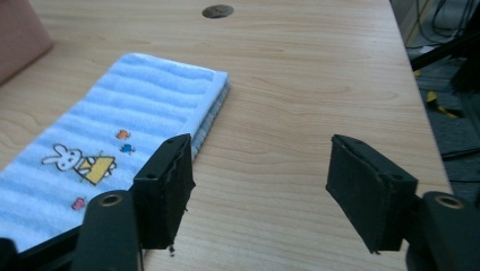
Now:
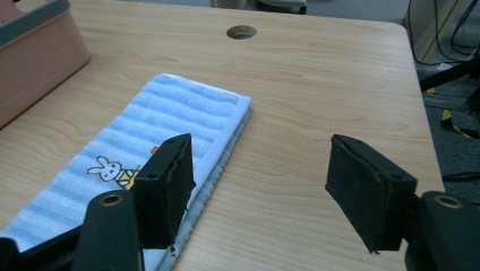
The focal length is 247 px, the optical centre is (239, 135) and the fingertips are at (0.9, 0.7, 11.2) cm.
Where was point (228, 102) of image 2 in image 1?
[202, 79]
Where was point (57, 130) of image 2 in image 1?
[12, 122]
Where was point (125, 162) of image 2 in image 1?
[85, 148]
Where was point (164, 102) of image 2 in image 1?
[132, 83]
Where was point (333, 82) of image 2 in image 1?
[316, 56]
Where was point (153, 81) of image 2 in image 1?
[120, 62]
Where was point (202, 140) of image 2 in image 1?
[174, 120]
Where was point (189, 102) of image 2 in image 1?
[160, 81]
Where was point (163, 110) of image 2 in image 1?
[131, 91]
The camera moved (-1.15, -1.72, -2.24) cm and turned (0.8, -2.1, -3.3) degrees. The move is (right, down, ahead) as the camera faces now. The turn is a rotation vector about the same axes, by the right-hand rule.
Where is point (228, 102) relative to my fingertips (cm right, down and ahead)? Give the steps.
In image 1: (202, 79)
Lens distortion: small
Without the rotation = (202, 79) rotated by (-0.8, 2.1, 3.3) degrees = (214, 81)
Shift in y = 81 − 102 = -21 px
Pixels from centre = 81 − 135 = -54 px
Depth = (focal length × move down − pixels from centre × move ahead) ÷ shift = (247 × (-1.72) − (-54) × (-2.24)) ÷ (-21) = (-424.84 − 120.96) ÷ (-21) = -545.8 ÷ (-21) = 26.0 cm
Right of the camera = (x − centre x) × depth ÷ focal length = (228 − 239) × 26.0 ÷ 247 = -1.2 cm
Down from the camera = (y − centre y) × depth ÷ focal length = (102 − 135) × 26.0 ÷ 247 = -3.5 cm
From the fingertips = (right, down, depth) − fingertips = (-1.2, -3.5, 26.0) − (0.9, 0.7, 11.2) = (-2.1, -4.2, 14.8) cm
Is that point where the fingertips would close? no
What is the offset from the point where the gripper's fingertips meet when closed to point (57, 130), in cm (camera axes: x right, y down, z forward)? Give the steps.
In image 1: (12, 122)
Lens distortion: small
Without the rotation = (12, 122) rotated by (-0.8, 2.1, 3.3) degrees = (29, 113)
Shift in x = 29 − 57 = -28 px
Pixels from centre = 29 − 239 = -210 px
Depth = (focal length × move right − pixels from centre × move ahead) ÷ shift = (247 × (-1.15) − (-210) × (-2.24)) ÷ (-28) = (-284.05 − 470.4) ÷ (-28) = -754.45 ÷ (-28) = 26.9 cm
Right of the camera ≈ -20.1 cm
Down from the camera ≈ -0.5 cm
From the fingertips = (right, down, depth) − fingertips = (-20.1, -0.5, 26.9) − (0.9, 0.7, 11.2) = (-21.0, -1.2, 15.7) cm
Is that point where the fingertips would close? no
